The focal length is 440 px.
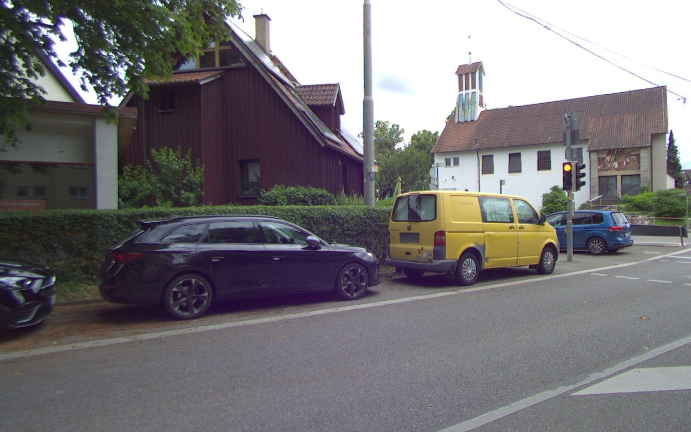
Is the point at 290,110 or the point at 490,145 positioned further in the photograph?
the point at 490,145

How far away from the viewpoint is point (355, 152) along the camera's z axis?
20.8 m

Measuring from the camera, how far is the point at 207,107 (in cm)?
1622

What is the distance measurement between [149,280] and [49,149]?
28.4 feet

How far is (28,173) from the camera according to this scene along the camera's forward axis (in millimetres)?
16206

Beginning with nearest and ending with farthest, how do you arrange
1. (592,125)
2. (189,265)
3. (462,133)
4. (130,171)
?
1. (189,265)
2. (130,171)
3. (592,125)
4. (462,133)

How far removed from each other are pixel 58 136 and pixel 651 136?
48693 mm

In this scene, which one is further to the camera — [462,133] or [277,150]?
[462,133]

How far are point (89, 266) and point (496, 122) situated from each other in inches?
2065

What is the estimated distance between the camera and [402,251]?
370 inches

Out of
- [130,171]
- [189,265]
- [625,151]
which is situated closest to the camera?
[189,265]

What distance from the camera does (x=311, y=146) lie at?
52.8 feet

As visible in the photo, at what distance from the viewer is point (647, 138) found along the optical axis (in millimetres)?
40316

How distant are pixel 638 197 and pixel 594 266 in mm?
31061

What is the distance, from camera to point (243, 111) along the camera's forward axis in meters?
16.7

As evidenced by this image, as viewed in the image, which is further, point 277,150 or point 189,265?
point 277,150

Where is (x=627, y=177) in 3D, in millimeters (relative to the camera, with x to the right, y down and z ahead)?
(28367, -3732, 42015)

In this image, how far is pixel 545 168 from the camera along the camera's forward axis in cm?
4790

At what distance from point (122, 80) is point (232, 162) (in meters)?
9.17

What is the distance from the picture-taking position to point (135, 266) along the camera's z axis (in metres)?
6.04

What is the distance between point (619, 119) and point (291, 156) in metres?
42.4

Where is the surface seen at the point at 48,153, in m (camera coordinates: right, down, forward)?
(-7.99, -1.64, 12.41)

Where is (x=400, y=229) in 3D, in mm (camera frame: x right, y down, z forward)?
(1204, 287, 9477)
